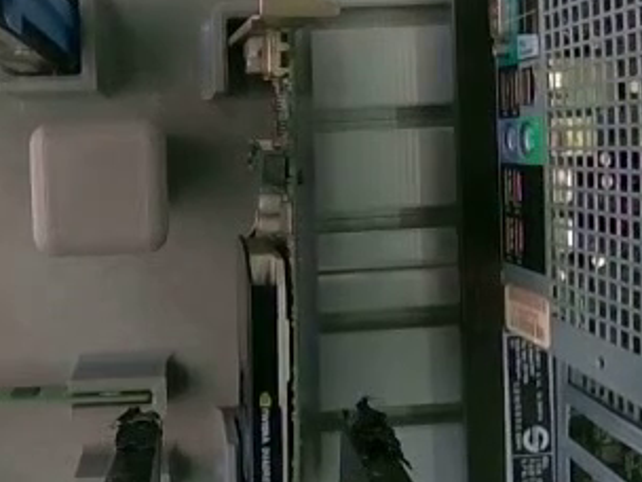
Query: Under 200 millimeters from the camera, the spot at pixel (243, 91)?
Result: No.
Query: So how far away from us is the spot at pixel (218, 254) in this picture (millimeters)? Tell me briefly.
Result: About 320 millimeters from the camera.
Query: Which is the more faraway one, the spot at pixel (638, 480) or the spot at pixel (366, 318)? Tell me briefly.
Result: Farther: the spot at pixel (366, 318)
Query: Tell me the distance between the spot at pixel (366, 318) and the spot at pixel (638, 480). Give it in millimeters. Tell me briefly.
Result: About 118 millimeters, straight-line.
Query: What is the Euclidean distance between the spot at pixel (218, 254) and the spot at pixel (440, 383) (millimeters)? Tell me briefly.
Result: Roughly 103 millimeters in a straight line.
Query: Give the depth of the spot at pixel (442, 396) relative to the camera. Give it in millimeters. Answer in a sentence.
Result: The depth is 343 millimeters.
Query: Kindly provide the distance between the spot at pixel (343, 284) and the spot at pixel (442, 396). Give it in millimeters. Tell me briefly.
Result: About 60 millimeters.
